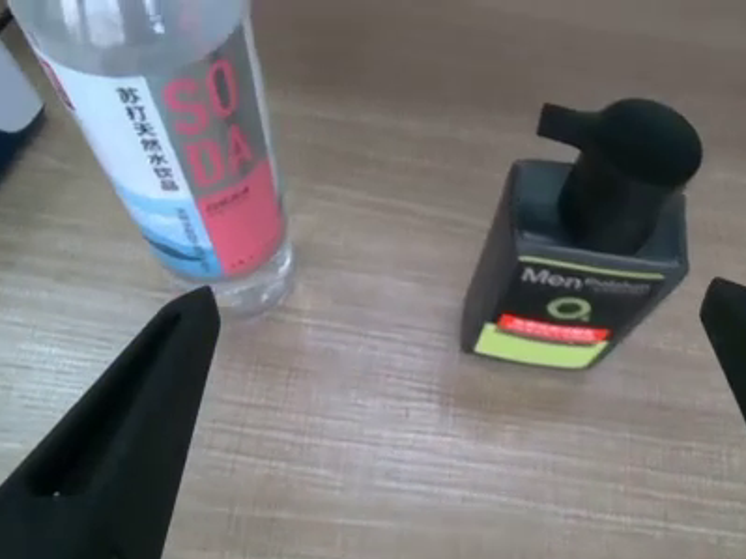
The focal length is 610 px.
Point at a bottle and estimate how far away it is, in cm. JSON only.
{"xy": [584, 262], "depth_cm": 20.4}
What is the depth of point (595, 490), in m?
0.27
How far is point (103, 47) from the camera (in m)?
0.15
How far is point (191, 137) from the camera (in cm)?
18.1
